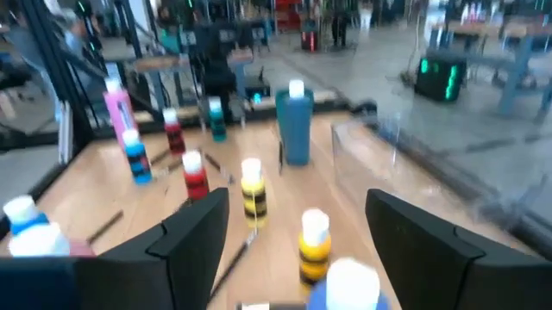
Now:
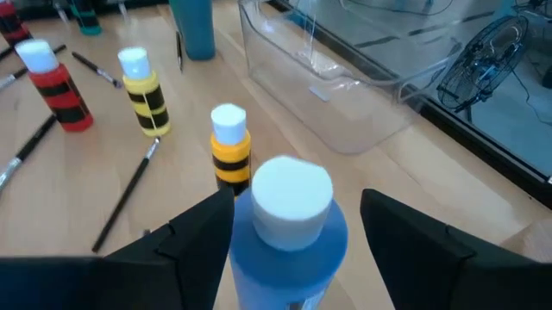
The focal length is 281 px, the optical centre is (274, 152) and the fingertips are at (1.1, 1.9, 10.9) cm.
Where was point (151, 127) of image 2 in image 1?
[253, 219]
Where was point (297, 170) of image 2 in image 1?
[356, 272]
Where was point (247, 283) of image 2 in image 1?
out of view
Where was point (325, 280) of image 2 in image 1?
out of view
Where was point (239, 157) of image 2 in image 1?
[320, 256]
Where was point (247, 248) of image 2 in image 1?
out of view
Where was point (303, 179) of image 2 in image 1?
[359, 278]
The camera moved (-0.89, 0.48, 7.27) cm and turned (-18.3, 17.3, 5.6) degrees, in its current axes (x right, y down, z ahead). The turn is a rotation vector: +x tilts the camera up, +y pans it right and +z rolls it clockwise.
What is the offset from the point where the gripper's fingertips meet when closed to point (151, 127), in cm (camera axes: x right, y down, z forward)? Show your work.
Match in image 1: (253, 219)
Lens distortion: small
Corrected for the turn = (253, 219) rotated by (18.3, -17.3, -5.6) degrees = (167, 135)
Parallax in x = 167 − 151 = 16 px
Pixels from centre = 167 − 274 = -107 px
Depth = (focal length × move right − pixels from centre × move ahead) / parallax = (281 × (-0.89) − (-107) × 7.27) / 16 = (-250.09 − (-777.89)) / 16 = 527.8 / 16 = 33.0 cm
Right of the camera ≈ -14.6 cm
Down from the camera ≈ -3.0 cm
From the fingertips = (right, down, depth) − fingertips = (-14.6, -3.0, 33.0) − (1.1, 1.9, 10.9) = (-15.7, -4.9, 22.1) cm
Would the fingertips close on that exact spot? no
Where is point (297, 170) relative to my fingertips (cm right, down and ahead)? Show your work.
Match in image 1: (356, 272)
Lens distortion: small
Corrected for the turn = (356, 272) rotated by (18.3, -17.3, -5.6) degrees = (272, 169)
Parallax in x = 272 − 297 = -25 px
Pixels from centre = 272 − 274 = -2 px
Depth = (focal length × move right − pixels from centre × move ahead) / parallax = (281 × (-0.89) − (-2) × 7.27) / (-25) = (-250.09 − (-14.54)) / (-25) = -235.55 / (-25) = 9.4 cm
Right of the camera = (x − centre x) × depth / focal length = (297 − 274) × 9.4 / 281 = 0.8 cm
Down from the camera = (y − centre y) × depth / focal length = (170 − 152) × 9.4 / 281 = 0.6 cm
From the fingertips = (right, down, depth) − fingertips = (0.8, 0.6, 9.4) − (1.1, 1.9, 10.9) = (-0.3, -1.3, -1.5) cm
Would the fingertips close on that exact spot? maybe
